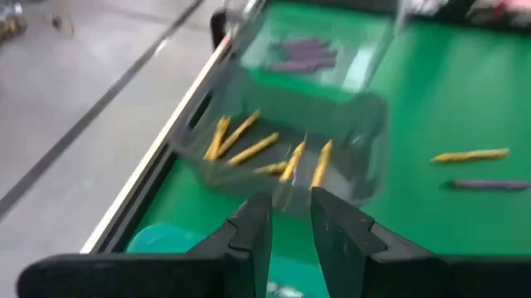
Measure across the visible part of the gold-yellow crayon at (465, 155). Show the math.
Actual span ≈ 9.8 cm
Edges: (431, 159), (508, 152)
Span in pixels = √((508 − 431)² + (159 − 152)²) = 77 px
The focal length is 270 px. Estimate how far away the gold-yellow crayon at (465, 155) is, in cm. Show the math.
Depth = focal length × actual span ÷ span in pixels = 270 × 9.8 ÷ 77 = 34.4 cm
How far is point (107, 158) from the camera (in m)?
1.356
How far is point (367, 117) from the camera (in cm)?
30.0
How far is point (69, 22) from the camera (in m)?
2.110
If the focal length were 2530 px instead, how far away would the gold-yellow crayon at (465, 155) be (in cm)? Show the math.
Depth = focal length × actual span ÷ span in pixels = 2530 × 9.8 ÷ 77 = 322.0 cm
